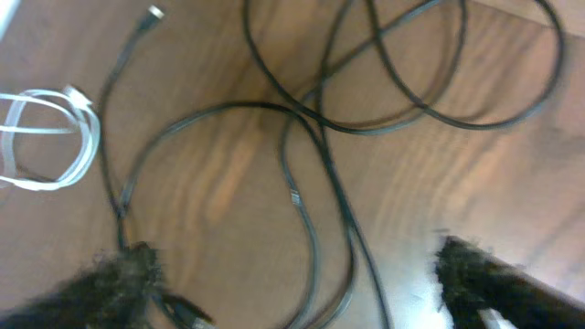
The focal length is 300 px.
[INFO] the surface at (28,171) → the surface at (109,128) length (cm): 11.0
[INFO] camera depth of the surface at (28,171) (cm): 32.1
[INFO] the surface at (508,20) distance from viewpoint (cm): 23.6
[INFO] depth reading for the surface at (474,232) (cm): 22.9
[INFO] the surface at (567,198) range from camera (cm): 21.8
